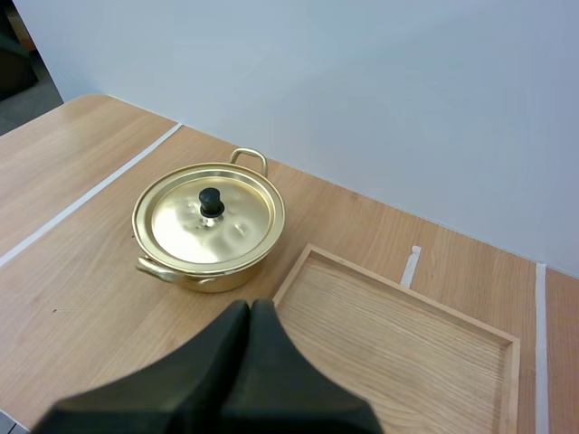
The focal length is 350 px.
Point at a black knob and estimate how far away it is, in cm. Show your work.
Location: (212, 205)
Edge pixels: (210, 187), (212, 217)
Apparent size = sqrt((212 - 210)^2 + (217 - 187)^2) = 30 px
True size: about 3.3 cm
Distance from the camera = focal length * true size / apparent size = 350 * 3.3 / 30 = 38.5 cm
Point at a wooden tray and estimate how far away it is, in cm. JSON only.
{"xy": [435, 370], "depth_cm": 36.6}
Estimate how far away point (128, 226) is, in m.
0.469
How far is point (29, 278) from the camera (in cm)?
40.5
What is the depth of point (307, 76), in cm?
45.7
